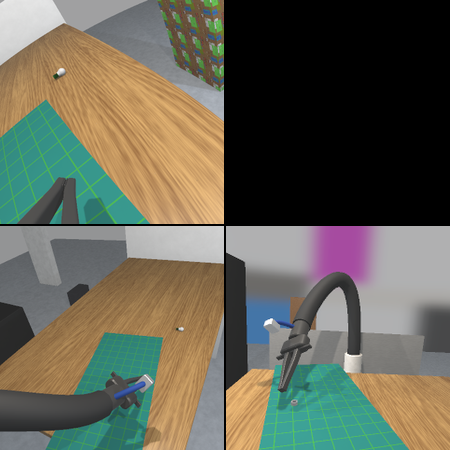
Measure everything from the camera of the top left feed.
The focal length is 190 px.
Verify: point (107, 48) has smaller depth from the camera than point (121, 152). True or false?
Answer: False.
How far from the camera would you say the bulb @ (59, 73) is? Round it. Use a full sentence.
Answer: The camera's distance to the bulb @ (59, 73) comes out to 47 centimeters.
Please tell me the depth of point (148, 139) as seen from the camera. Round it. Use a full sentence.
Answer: The camera sees point (148, 139) at a depth of 23 centimeters.
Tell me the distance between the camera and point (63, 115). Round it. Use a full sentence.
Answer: Relative to the camera, point (63, 115) sits at a depth of 34 centimeters.
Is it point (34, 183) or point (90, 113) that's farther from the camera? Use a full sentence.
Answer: Between point (34, 183) and point (90, 113), the greater distance from the camera belongs to point (90, 113).
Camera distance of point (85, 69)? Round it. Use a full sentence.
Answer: Relative to the camera, point (85, 69) sits at a depth of 45 centimeters.
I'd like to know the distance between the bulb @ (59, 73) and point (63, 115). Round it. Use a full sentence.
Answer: The real-world distance between the bulb @ (59, 73) and point (63, 115) is approximately 17 centimeters.
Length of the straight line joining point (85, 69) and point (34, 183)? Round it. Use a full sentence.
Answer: The 3D distance between point (85, 69) and point (34, 183) comes to 29 centimeters.
